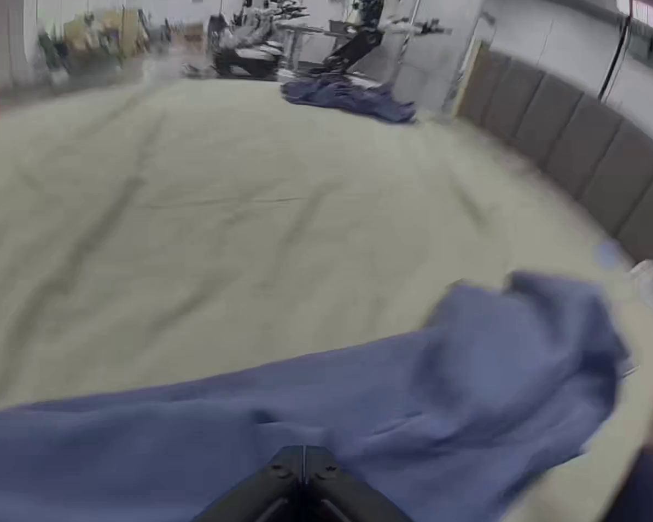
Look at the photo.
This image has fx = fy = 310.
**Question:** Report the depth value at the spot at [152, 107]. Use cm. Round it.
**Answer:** 48 cm

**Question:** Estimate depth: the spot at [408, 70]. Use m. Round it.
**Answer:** 2.97 m

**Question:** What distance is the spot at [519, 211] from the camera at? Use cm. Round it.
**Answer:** 47 cm

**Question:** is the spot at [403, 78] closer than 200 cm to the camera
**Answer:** no

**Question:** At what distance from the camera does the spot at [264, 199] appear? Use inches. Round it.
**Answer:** 11 in

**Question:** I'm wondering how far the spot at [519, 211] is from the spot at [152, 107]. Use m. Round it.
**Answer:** 0.68 m

